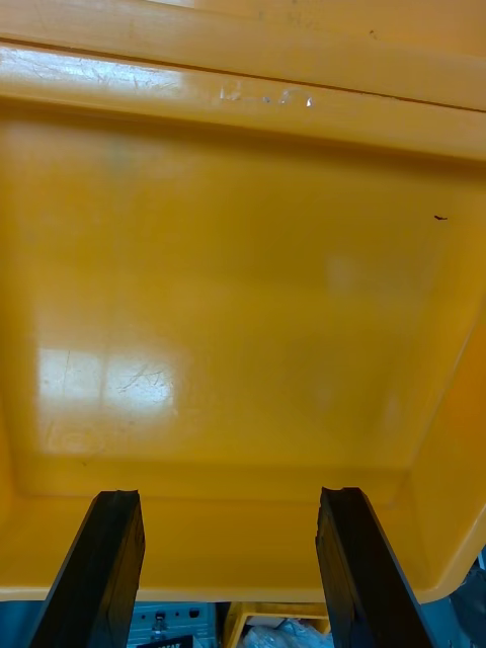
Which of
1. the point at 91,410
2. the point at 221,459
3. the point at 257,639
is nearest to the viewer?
the point at 91,410

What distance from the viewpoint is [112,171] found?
0.653 feet

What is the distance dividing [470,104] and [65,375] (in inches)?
9.76

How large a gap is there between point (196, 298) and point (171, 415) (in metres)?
0.090

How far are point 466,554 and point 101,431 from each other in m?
0.254

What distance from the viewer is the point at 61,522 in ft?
0.930

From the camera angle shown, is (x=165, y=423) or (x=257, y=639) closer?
(x=165, y=423)

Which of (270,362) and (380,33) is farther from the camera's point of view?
(270,362)

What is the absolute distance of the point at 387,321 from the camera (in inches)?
9.78

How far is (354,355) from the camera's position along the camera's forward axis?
10.18 inches

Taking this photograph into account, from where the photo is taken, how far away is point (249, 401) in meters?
0.270

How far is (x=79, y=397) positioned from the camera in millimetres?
260

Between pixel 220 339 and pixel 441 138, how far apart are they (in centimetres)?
15.6

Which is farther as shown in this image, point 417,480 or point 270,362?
point 417,480

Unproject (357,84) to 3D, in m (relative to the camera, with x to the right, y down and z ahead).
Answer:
(0.042, -0.077, 0.132)

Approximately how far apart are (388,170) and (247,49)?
111mm

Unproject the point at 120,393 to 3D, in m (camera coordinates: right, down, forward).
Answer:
(-0.074, 0.052, 0.261)

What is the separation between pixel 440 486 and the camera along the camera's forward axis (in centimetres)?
27.4

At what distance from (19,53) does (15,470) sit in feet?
0.876

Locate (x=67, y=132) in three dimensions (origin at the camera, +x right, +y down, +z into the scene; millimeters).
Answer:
(-80, -87, 189)

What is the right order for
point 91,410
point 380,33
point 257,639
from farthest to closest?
point 257,639 > point 91,410 > point 380,33

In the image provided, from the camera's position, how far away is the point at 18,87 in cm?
12.8

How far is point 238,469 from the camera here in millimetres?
298
